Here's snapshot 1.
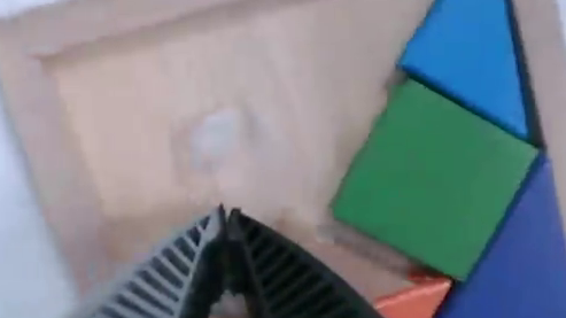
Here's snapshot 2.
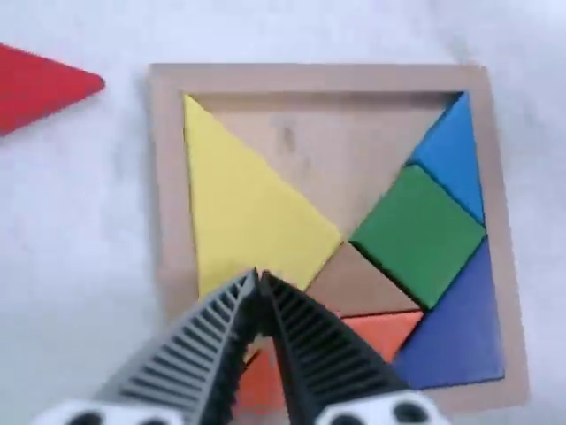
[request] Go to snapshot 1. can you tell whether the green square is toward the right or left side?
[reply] Right
